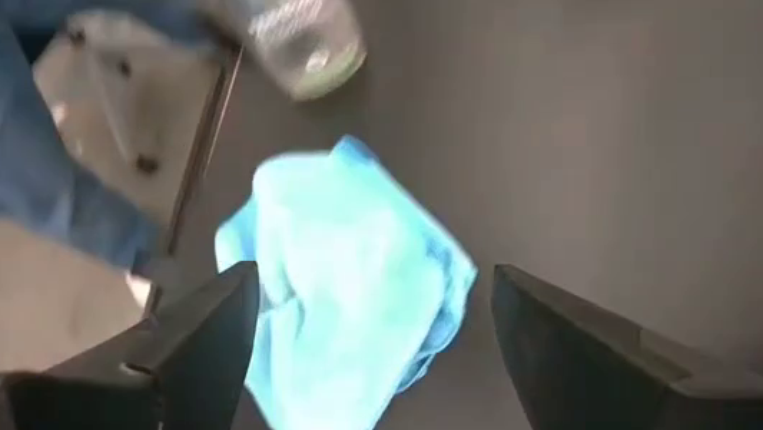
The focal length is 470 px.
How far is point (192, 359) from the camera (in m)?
0.066
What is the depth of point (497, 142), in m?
0.324
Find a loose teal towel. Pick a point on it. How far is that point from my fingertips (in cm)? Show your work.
Where the fingertips would meet: pixel (381, 279), depth: about 10.9 cm
Loose teal towel: pixel (348, 284), depth: about 29.0 cm
Ahead = object depth - fingertip depth = 29.0 - 10.9 = 18.1 cm
Right of the fingertips: about -0.3 cm
Down from the fingertips: about 3.4 cm
Distance = sqrt(ahead^2 + right^2 + down^2) = sqrt(18.1^2 + (-0.3)^2 + 3.4^2) = 18.4 cm
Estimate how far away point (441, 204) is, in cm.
32.7
